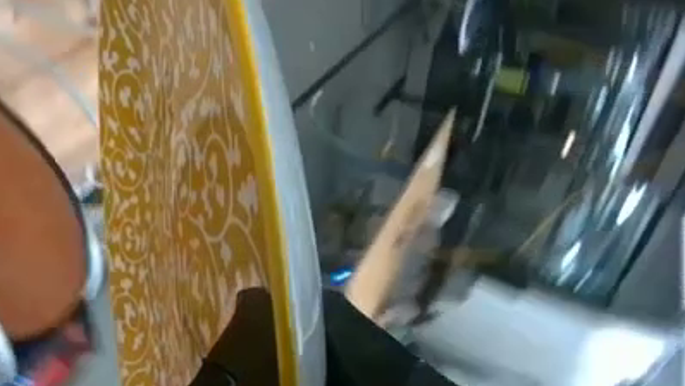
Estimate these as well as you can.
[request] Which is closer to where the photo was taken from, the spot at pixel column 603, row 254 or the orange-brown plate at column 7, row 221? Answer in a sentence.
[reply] In this photo, of the spot at pixel column 603, row 254 and the orange-brown plate at column 7, row 221, the one closer to the camera is the orange-brown plate at column 7, row 221.
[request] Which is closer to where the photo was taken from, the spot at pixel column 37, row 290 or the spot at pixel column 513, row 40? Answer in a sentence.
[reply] In this photo, of the spot at pixel column 37, row 290 and the spot at pixel column 513, row 40, the one closer to the camera is the spot at pixel column 37, row 290.
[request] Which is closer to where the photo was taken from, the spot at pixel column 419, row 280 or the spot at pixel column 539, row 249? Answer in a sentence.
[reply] In this photo, of the spot at pixel column 419, row 280 and the spot at pixel column 539, row 249, the one closer to the camera is the spot at pixel column 419, row 280.
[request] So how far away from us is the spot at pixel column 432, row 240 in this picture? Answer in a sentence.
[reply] The spot at pixel column 432, row 240 appears at a camera distance of 4.10 metres.
